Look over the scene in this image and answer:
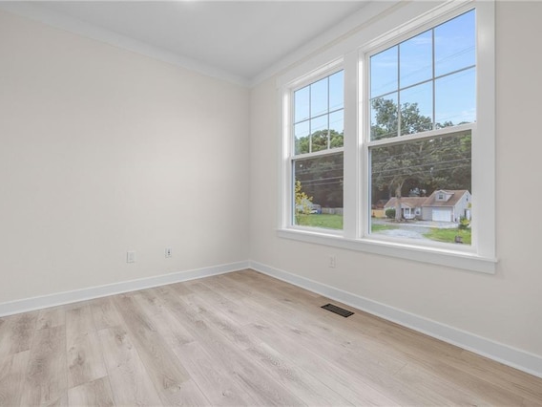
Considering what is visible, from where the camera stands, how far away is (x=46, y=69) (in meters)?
2.66

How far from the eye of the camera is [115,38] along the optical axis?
302cm

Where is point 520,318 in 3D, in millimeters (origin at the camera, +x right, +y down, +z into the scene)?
(1588, 732, 1746)

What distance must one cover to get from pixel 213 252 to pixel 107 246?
1.31 meters

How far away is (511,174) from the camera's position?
1.78 meters

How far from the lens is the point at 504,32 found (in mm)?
1798

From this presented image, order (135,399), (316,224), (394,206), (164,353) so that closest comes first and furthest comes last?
(135,399) < (164,353) < (394,206) < (316,224)

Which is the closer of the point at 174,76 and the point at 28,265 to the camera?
the point at 28,265

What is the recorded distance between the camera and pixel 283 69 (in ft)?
11.7

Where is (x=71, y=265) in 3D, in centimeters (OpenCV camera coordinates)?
(-204, 63, 280)

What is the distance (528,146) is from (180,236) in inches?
134

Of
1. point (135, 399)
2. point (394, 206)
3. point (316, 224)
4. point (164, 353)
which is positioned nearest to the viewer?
point (135, 399)

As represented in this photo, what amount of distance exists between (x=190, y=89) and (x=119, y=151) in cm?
123

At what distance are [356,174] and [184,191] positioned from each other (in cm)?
215

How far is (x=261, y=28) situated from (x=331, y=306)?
117 inches

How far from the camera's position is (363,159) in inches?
107

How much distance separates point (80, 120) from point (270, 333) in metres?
2.80

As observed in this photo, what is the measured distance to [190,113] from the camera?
360 cm

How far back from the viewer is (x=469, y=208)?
205 cm

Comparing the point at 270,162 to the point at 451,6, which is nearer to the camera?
the point at 451,6

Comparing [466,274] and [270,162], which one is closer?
[466,274]

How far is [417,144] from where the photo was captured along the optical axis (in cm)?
236

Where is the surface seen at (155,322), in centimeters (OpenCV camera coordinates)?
(-100, 103, 238)
